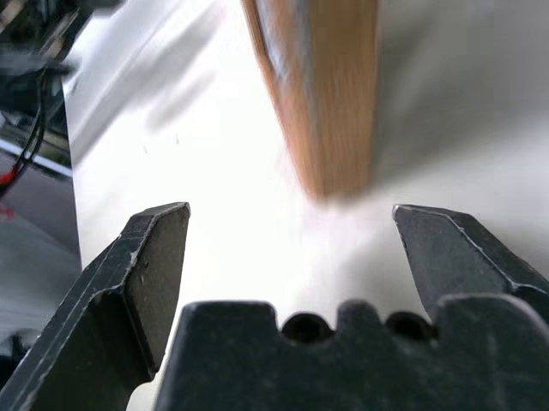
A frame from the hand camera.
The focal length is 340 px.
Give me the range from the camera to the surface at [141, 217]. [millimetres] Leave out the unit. 80
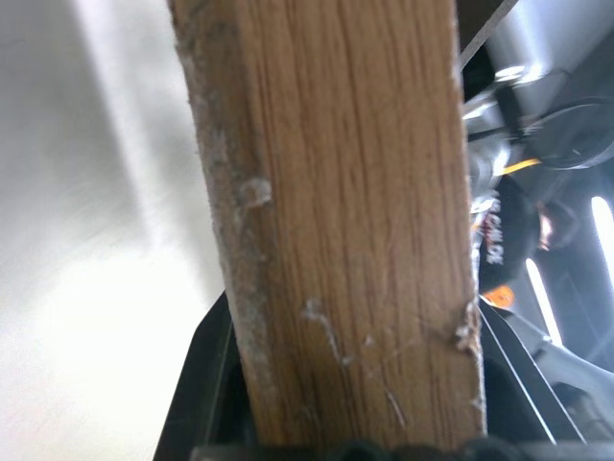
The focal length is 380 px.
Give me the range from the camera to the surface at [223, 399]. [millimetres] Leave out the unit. 61
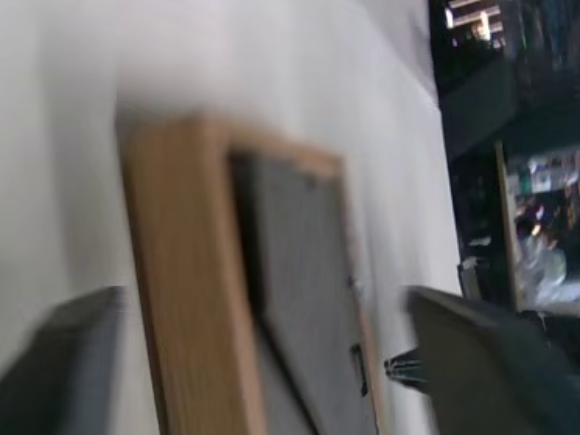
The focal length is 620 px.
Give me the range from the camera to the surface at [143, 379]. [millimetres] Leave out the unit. 136
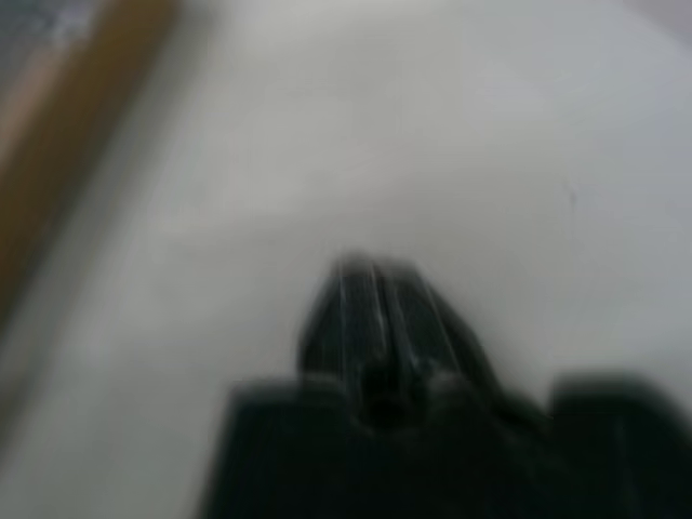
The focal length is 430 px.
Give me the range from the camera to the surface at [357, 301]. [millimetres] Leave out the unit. 70
